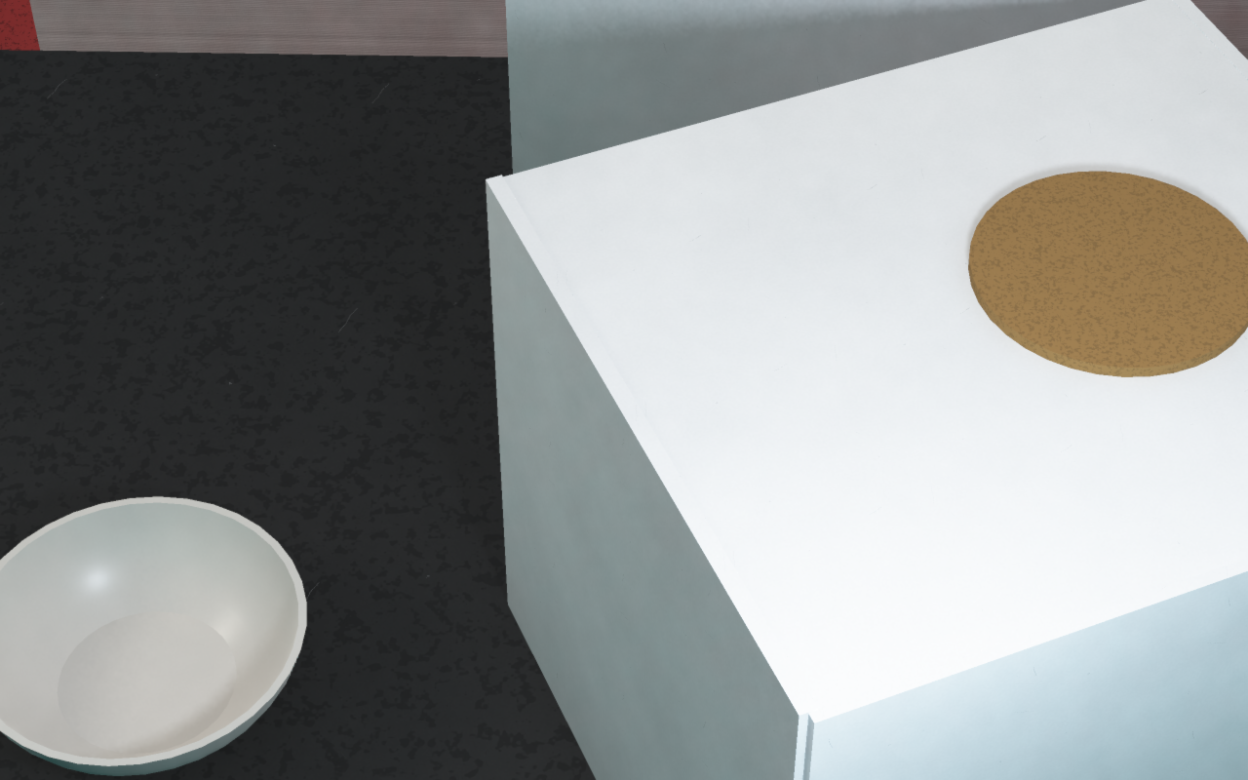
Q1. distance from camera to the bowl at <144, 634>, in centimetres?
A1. 94.1 centimeters

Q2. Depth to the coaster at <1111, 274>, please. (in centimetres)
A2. 76.6 centimeters

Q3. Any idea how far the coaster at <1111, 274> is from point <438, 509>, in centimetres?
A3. 32.7 centimeters

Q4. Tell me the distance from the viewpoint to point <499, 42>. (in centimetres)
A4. 154.8 centimeters

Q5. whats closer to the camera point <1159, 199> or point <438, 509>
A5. point <1159, 199>

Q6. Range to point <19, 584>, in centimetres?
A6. 92.9 centimeters

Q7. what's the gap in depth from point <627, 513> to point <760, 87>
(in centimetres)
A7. 21.0 centimeters

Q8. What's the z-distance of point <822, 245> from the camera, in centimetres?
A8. 78.1 centimeters

